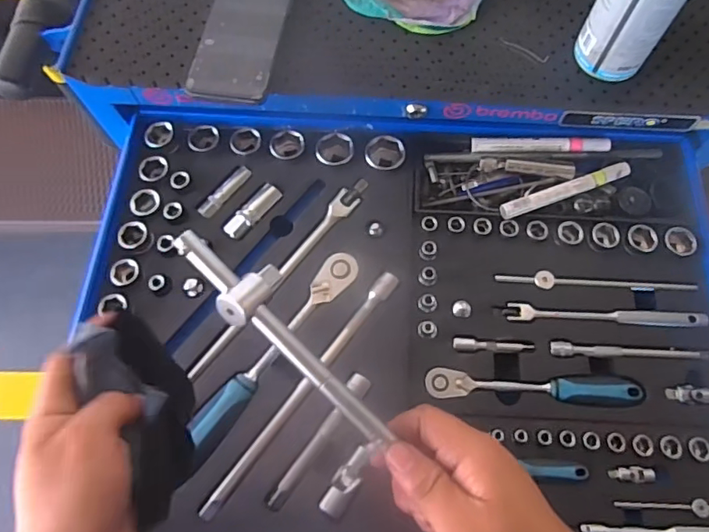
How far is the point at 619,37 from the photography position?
1.407ft

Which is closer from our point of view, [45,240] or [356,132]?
[356,132]

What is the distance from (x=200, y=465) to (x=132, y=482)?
123 millimetres

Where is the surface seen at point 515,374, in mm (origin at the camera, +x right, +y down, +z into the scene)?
(144, 95, 480)

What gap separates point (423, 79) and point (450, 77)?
0.084 feet

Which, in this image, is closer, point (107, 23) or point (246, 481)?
point (246, 481)

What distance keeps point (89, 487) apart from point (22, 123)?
3.668 ft

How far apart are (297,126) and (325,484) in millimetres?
336

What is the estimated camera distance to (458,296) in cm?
50.1

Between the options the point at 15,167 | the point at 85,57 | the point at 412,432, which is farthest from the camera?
the point at 15,167

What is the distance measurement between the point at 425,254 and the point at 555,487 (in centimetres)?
22.1

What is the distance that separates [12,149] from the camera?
1.206m

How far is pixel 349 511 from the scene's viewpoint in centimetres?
44.9

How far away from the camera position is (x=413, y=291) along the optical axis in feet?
1.644

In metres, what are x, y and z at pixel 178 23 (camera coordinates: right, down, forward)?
(-0.173, -0.239, 0.512)

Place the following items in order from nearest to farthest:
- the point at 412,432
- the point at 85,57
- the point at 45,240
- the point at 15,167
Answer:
the point at 412,432 < the point at 85,57 < the point at 15,167 < the point at 45,240

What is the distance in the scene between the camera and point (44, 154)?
1.242 m

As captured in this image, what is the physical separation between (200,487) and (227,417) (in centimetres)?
5.5

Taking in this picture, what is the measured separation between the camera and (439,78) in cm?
48.2

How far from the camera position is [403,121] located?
535 millimetres

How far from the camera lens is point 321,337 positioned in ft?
1.621

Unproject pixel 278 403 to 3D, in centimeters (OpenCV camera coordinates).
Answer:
(-6.4, 11.6, 48.0)
